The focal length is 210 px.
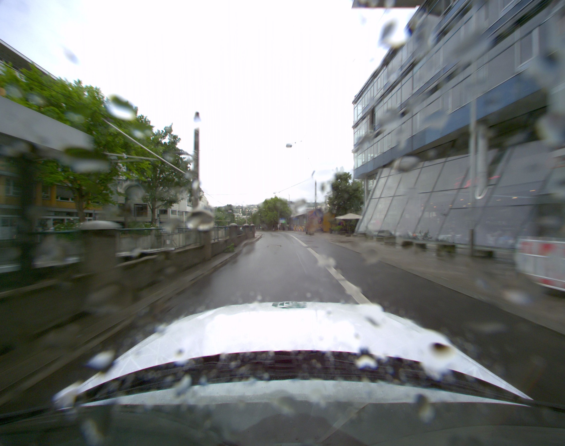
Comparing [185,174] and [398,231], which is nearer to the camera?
[185,174]

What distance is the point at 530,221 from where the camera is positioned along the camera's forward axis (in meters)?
4.46

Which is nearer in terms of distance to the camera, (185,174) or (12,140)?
(12,140)

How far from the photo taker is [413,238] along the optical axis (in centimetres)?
1636

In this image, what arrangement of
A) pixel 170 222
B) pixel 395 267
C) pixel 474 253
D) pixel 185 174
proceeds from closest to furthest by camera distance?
1. pixel 395 267
2. pixel 185 174
3. pixel 474 253
4. pixel 170 222

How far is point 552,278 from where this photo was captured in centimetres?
408

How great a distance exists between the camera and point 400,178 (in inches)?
786

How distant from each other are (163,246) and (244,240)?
1101 cm

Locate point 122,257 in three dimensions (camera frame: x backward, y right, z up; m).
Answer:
(-3.80, -2.95, -0.64)

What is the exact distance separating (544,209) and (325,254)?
6678 millimetres

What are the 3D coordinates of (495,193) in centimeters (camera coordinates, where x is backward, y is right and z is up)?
(-1217, 1204, 164)

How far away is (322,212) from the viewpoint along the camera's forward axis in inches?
1541

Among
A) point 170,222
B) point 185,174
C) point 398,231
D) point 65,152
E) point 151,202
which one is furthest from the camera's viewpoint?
point 170,222

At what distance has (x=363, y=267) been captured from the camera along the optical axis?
701 centimetres

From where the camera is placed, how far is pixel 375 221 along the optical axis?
2276cm

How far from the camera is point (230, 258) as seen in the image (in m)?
9.26

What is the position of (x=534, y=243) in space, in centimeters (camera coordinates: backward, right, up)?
(-442, 518, -45)

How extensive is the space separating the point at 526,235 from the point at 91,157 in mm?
8581

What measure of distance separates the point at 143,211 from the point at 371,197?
49.7 m

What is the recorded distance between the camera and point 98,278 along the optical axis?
340 cm

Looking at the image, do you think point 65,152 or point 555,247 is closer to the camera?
point 65,152

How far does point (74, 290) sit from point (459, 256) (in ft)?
40.2

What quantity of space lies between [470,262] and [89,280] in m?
10.7
